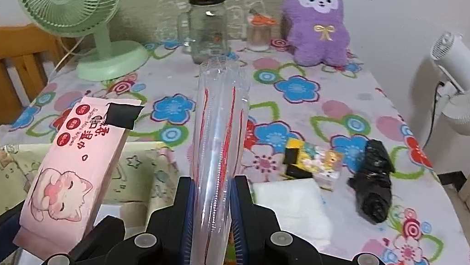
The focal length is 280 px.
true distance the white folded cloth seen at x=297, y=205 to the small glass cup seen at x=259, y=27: 41.3 cm.
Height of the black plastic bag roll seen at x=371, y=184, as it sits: 4.2 cm.
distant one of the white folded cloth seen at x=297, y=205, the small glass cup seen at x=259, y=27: The small glass cup.
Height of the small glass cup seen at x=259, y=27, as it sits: 7.9 cm.
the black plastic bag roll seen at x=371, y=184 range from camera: 27.0 cm.
